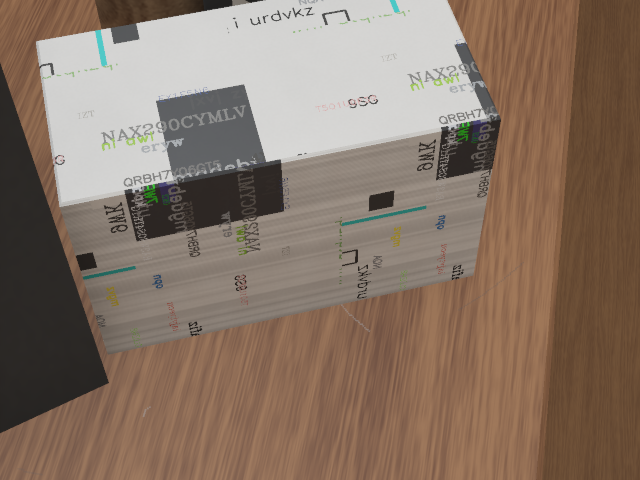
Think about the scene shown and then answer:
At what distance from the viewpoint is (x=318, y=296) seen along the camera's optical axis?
372 millimetres

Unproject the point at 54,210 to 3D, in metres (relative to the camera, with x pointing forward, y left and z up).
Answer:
(0.404, 0.094, 0.010)

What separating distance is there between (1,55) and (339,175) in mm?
190

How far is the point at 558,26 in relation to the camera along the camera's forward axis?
0.46 meters

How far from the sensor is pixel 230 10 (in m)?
0.35

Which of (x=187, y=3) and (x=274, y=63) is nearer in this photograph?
(x=274, y=63)

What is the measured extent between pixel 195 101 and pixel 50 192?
0.11m

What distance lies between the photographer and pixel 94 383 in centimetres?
35.9

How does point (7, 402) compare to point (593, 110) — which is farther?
point (593, 110)

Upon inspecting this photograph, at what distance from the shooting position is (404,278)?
37.6 cm

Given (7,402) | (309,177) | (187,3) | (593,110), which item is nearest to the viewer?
(309,177)

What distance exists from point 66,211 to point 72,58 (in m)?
0.05

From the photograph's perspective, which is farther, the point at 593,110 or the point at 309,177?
the point at 593,110

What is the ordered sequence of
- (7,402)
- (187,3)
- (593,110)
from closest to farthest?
(7,402), (187,3), (593,110)

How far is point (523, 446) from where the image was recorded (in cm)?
34.9

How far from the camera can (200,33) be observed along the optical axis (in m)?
0.34

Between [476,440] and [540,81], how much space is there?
0.15 metres

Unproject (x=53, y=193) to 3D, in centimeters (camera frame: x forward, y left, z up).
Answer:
(40.8, 9.6, 1.7)

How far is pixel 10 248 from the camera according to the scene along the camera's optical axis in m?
0.29

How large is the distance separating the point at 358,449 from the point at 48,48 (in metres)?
0.15

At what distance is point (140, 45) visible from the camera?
33.8cm

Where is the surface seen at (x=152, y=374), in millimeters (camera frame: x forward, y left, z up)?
(365, 54, -43)

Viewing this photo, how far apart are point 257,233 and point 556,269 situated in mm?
113
